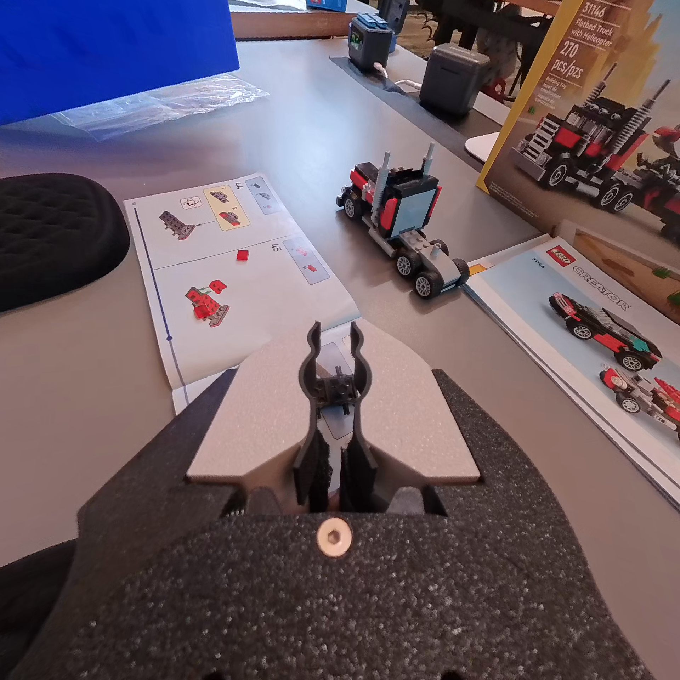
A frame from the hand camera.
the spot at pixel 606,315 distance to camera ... 223 mm
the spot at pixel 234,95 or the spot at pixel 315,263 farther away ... the spot at pixel 234,95
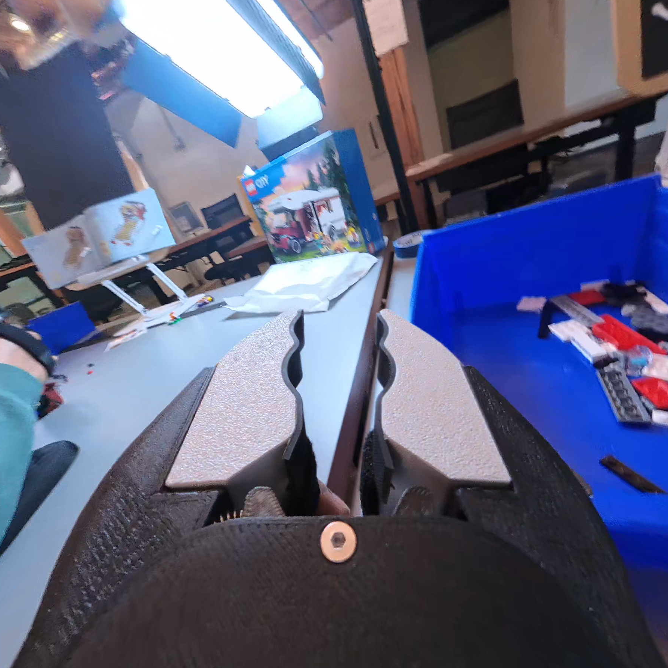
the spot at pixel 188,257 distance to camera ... 2172 mm
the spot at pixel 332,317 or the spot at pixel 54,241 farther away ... the spot at pixel 54,241
